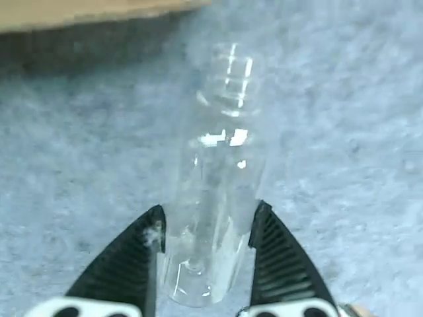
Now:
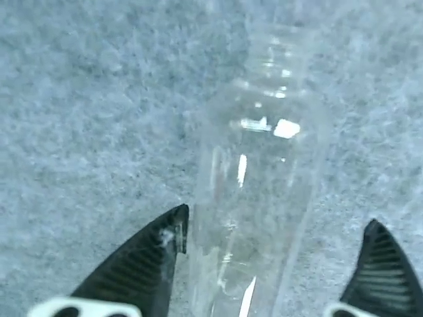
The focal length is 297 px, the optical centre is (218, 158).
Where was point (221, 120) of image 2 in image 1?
moved
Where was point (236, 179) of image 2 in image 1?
moved
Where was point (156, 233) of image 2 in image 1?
on the gripper
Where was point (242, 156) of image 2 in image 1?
moved
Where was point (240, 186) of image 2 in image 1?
moved
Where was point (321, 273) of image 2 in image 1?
out of view
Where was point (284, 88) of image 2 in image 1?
moved
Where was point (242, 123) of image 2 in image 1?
moved
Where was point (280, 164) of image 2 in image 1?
moved
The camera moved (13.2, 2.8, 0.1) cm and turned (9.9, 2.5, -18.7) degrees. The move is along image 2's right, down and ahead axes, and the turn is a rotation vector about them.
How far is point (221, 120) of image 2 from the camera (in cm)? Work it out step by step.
Same point in image 1: it moved, so can't triangulate
Depth: about 11.6 cm
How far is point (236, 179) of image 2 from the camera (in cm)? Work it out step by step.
Same point in image 1: it moved, so can't triangulate
Depth: about 12.7 cm
